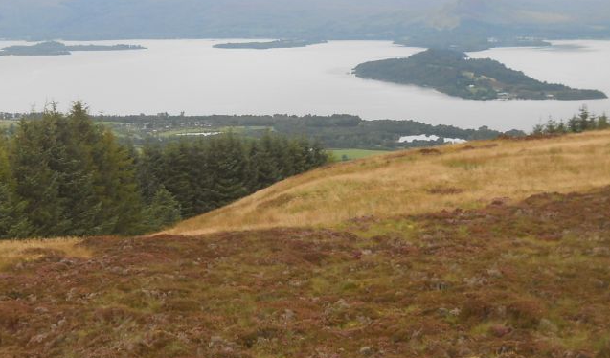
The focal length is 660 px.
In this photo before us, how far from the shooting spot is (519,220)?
2868cm

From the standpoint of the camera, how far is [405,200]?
38.5 metres

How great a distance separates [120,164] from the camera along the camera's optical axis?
58210 mm

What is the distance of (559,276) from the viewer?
66.6 feet

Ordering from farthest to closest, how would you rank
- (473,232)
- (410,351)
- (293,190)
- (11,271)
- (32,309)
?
(293,190) → (473,232) → (11,271) → (32,309) → (410,351)

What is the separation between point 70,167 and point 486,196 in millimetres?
31550

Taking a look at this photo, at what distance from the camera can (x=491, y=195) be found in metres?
36.0

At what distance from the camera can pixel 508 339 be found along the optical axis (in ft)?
50.6

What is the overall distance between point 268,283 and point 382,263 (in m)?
4.31

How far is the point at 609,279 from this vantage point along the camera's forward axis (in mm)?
19751

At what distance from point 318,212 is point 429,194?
739 centimetres

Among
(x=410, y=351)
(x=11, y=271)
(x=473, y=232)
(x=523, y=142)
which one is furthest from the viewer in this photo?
(x=523, y=142)

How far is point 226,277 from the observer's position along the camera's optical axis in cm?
2198

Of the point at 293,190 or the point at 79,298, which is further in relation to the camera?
the point at 293,190

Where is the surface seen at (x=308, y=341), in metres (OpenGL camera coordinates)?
(0.09, -3.98, -15.90)

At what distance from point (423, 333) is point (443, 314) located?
62.1 inches

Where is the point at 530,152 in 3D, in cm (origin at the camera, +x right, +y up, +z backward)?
(1763, 202, -5262)

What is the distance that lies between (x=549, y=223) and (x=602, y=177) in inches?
561

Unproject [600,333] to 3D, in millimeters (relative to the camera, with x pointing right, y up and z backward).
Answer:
(6895, -3620, -15509)

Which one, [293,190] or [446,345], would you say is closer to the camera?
[446,345]

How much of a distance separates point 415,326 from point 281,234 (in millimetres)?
12574

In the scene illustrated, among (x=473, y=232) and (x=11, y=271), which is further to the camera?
(x=473, y=232)

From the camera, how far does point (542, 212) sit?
98.2 ft
